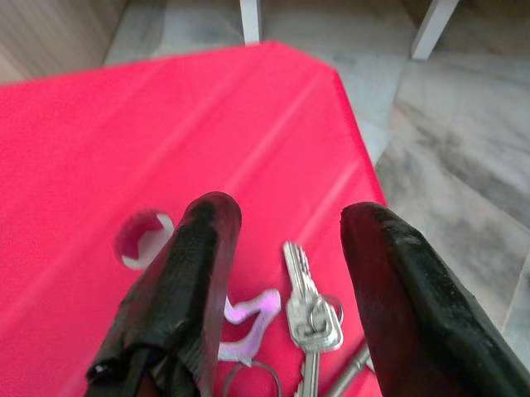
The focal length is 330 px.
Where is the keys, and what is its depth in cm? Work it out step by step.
Position in the image: (309, 313)
Endpoints: (288, 320), (343, 316)
Apparent size = sqrt((343 - 288)**2 + (320 - 316)**2) = 55 px
Physical size ~ 2.4 cm
Distance = focal length * physical size / apparent size = 330 * 2.4 / 55 = 14.4 cm
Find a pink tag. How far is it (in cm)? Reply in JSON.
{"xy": [264, 303], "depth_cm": 13.8}
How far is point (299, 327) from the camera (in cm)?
13.5
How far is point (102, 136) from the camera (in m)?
0.18
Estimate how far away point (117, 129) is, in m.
0.18
